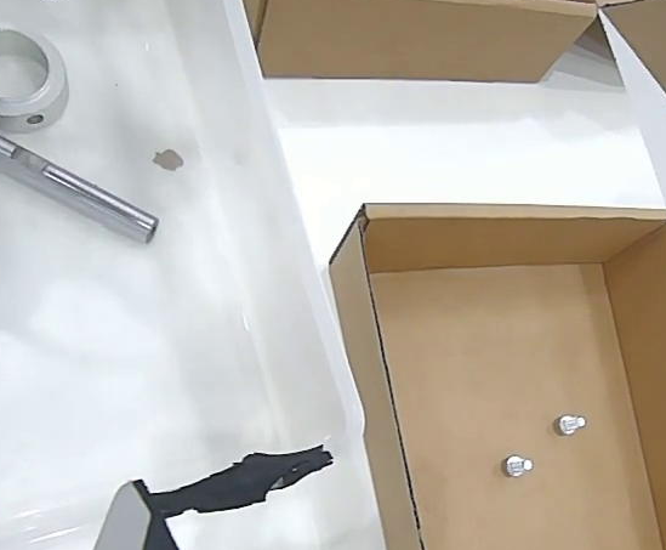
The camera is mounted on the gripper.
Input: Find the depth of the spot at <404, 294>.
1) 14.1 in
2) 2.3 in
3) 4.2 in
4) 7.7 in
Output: 1) 14.1 in
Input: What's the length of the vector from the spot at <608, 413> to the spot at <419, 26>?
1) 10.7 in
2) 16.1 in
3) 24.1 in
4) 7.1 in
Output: 1) 10.7 in
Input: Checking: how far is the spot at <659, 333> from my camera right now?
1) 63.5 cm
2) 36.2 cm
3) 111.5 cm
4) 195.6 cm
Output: 2) 36.2 cm
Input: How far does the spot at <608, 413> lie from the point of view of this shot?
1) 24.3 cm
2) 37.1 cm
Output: 2) 37.1 cm
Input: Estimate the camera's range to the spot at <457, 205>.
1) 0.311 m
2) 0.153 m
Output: 1) 0.311 m
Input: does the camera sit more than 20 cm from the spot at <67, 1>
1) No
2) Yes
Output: 2) Yes
